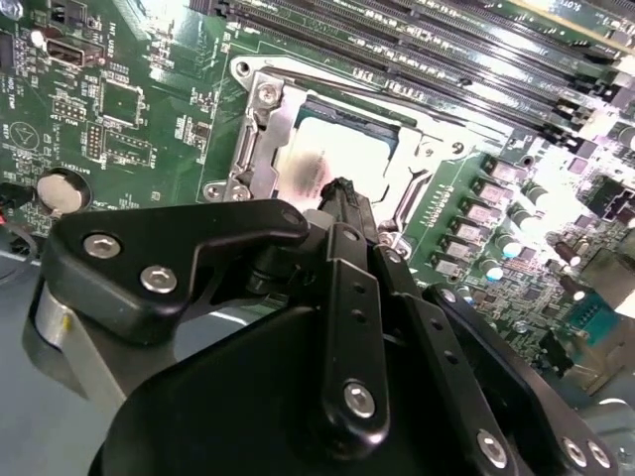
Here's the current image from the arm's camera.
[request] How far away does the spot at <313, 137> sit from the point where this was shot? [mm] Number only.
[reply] 160
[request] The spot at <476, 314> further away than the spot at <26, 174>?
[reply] no
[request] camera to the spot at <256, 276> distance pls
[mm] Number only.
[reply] 111
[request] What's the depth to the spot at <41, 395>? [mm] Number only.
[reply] 145
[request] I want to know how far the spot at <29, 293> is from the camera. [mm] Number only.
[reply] 181
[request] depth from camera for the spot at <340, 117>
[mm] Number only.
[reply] 159
